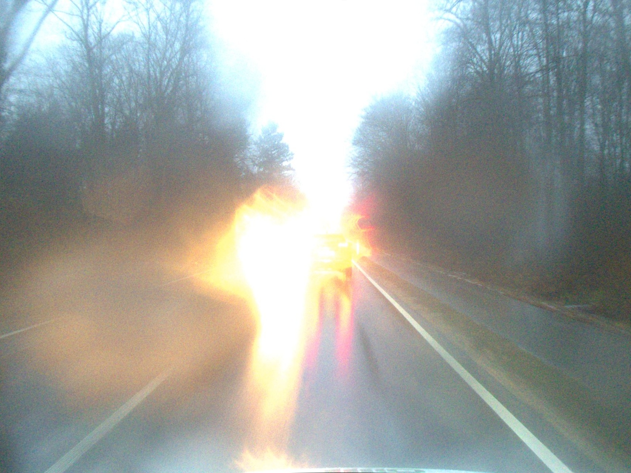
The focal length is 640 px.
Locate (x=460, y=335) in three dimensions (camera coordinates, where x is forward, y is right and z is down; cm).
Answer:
(982, 225, 147)

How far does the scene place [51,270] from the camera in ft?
86.0

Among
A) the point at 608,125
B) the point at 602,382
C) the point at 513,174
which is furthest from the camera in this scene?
the point at 513,174

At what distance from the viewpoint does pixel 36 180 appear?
93.2 ft

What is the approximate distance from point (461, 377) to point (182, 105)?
51.5 m

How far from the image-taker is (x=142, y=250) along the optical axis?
41.1 m

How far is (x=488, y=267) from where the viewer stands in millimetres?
32308

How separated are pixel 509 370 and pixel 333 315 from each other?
13.7m

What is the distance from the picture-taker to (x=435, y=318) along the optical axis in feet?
39.5

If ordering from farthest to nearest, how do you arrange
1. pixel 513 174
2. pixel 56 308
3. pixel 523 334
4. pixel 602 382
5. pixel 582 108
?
1. pixel 513 174
2. pixel 582 108
3. pixel 56 308
4. pixel 523 334
5. pixel 602 382

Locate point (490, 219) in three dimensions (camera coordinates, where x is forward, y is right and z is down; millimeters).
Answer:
(41257, 11446, -1041)

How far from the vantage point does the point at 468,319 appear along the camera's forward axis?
1176 centimetres

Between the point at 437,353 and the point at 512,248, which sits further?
the point at 512,248

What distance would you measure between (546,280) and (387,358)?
18.1m

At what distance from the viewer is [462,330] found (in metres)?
10.3

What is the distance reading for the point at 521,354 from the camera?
343 inches

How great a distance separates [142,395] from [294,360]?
2.17m

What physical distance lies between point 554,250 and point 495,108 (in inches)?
334

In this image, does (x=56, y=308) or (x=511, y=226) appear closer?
(x=56, y=308)

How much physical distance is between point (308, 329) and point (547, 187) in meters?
16.0

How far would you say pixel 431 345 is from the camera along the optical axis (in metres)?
9.15

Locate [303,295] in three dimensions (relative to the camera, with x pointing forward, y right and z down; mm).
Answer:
(21024, -379, 1865)

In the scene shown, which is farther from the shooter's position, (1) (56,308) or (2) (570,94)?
(2) (570,94)
